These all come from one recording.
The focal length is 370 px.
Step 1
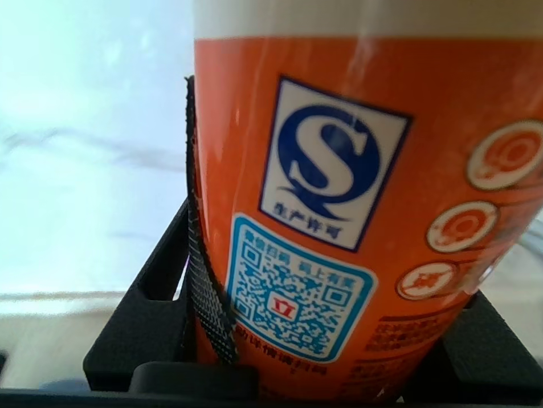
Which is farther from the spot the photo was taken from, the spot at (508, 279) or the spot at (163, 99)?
the spot at (508, 279)
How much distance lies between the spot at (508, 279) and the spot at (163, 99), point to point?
0.585 m
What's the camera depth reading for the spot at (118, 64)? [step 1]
0.314 m
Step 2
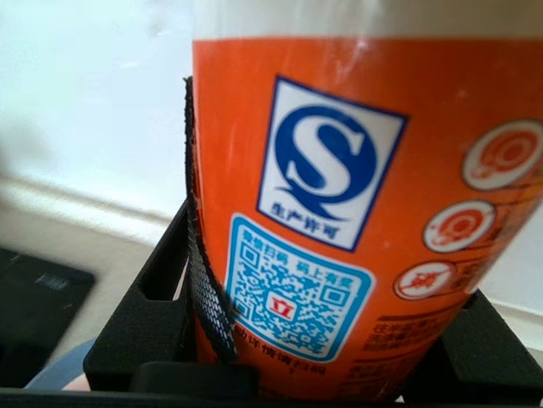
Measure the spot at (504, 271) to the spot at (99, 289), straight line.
0.425 m
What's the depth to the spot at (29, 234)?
0.443 m
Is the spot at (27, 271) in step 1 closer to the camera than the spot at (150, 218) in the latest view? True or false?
false
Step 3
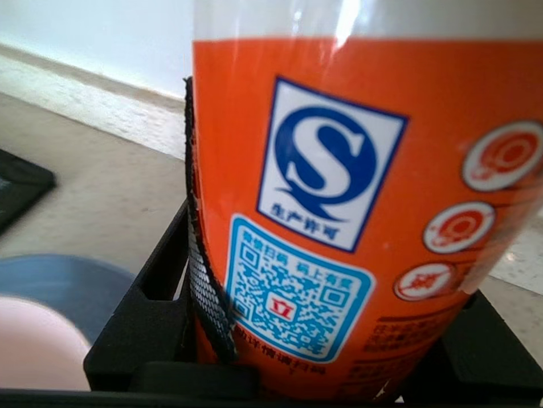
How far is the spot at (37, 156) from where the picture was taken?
0.294 m
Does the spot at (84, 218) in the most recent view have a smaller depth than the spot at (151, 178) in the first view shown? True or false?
true
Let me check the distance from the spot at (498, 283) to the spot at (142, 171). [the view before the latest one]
0.397 m
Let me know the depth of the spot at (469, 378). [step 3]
0.073 m
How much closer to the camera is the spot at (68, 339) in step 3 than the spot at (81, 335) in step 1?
0.382 m
